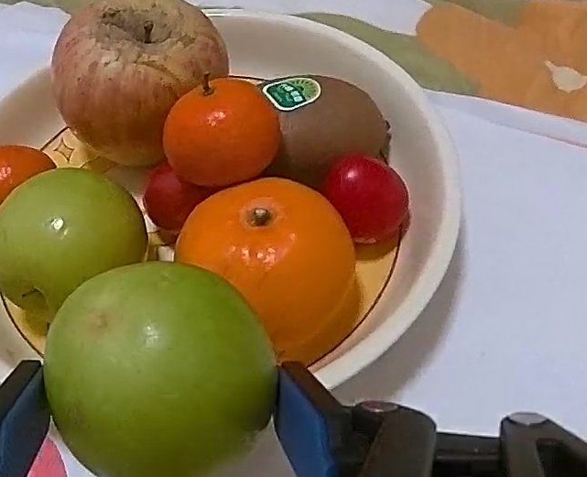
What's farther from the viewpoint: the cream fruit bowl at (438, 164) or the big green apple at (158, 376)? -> The cream fruit bowl
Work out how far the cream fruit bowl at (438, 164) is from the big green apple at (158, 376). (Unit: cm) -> 15.8 centimeters
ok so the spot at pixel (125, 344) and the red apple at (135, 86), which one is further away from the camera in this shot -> The red apple at (135, 86)
